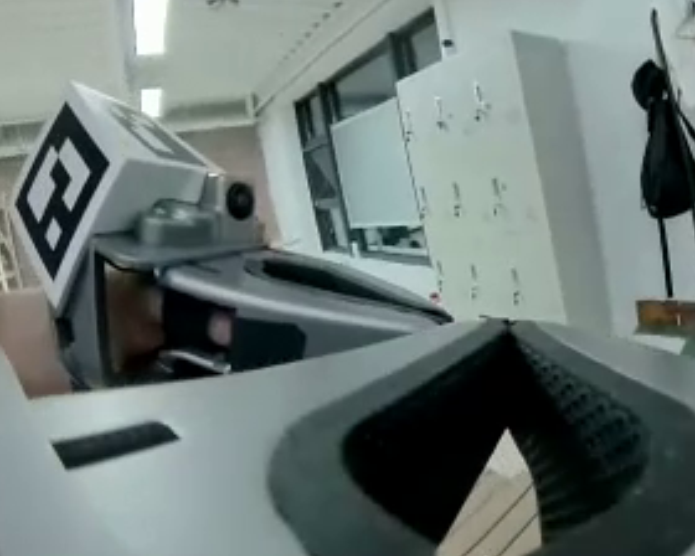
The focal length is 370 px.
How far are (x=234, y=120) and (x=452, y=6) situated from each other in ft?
12.789

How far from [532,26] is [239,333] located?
2.083m

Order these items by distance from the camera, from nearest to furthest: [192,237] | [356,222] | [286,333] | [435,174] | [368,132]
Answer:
[286,333] → [192,237] → [435,174] → [368,132] → [356,222]

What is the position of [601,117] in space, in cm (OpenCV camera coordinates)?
(115.5, -70.5, 136.0)

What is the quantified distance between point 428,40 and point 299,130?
2557 mm

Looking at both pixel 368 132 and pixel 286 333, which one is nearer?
pixel 286 333

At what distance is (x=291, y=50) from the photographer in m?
3.823

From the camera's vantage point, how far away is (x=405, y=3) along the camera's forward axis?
7.858 ft

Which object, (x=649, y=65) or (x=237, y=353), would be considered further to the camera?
(x=649, y=65)

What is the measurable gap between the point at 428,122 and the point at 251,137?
409.0cm

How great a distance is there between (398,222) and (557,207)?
2.391m

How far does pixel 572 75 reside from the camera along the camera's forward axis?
1.404m

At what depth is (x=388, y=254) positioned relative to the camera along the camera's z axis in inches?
167.21

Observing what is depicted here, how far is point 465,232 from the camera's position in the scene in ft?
6.101

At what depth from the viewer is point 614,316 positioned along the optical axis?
1740 millimetres

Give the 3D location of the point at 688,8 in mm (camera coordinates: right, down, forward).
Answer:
(1084, -851, 662)

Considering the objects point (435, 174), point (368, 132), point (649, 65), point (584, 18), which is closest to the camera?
point (649, 65)

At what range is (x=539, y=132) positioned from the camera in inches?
52.87

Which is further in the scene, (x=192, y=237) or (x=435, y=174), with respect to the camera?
(x=435, y=174)

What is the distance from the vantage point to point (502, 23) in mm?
1644

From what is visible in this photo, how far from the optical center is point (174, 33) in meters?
2.928

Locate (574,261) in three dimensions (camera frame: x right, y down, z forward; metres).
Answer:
(1.006, -0.020, 1.535)

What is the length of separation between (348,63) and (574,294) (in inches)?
129.97
